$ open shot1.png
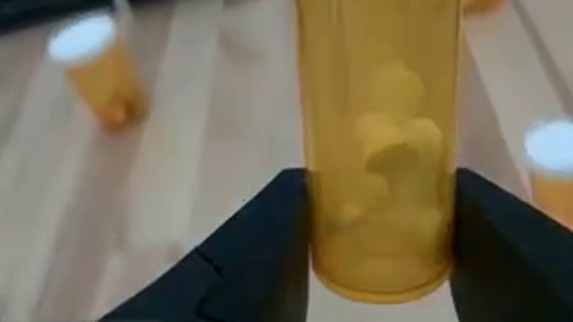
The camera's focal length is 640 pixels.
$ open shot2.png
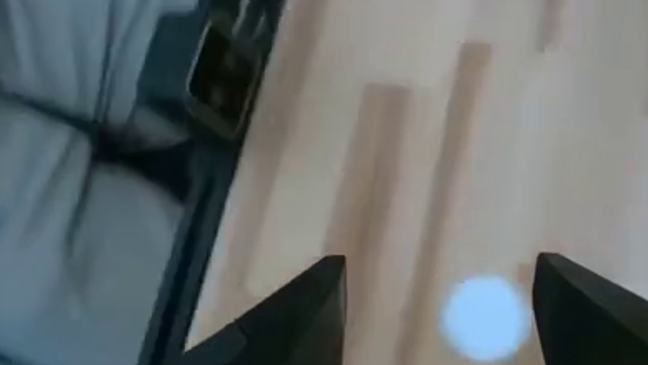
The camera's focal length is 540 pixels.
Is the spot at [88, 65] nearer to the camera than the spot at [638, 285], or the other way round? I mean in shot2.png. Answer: The spot at [638, 285]
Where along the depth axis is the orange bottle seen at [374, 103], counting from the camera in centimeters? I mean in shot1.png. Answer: About 8.2 cm
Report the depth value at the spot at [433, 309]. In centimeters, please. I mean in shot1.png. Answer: About 28.3 cm
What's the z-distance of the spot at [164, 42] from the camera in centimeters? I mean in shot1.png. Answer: About 51.2 cm
